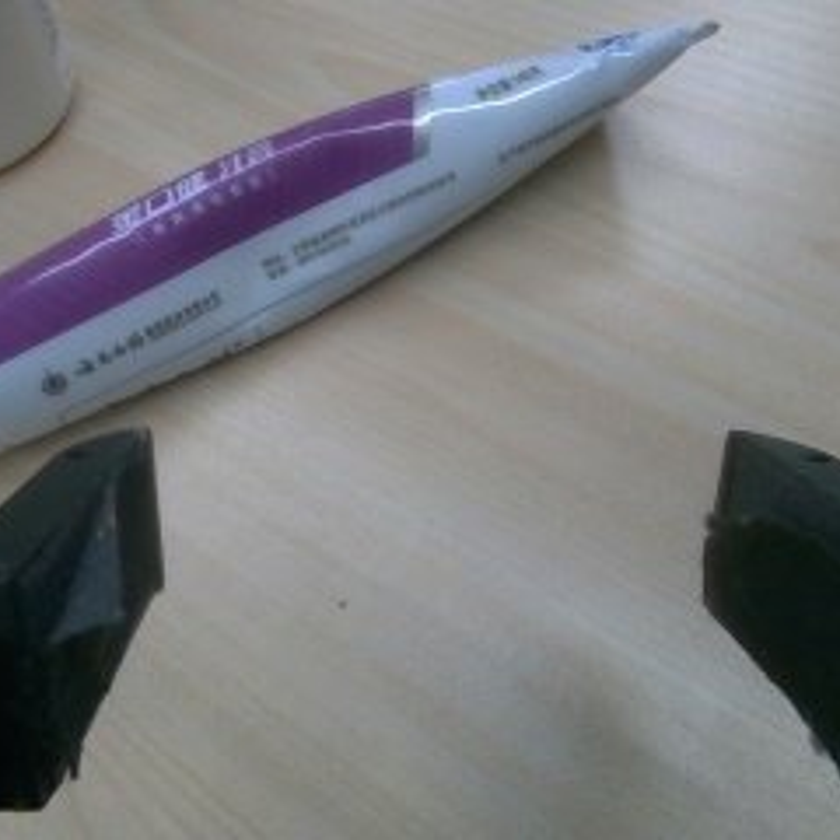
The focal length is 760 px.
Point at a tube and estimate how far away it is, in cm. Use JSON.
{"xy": [253, 239], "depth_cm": 15.6}
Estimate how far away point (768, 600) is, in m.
0.085
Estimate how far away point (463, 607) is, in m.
0.139
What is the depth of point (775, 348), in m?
0.165
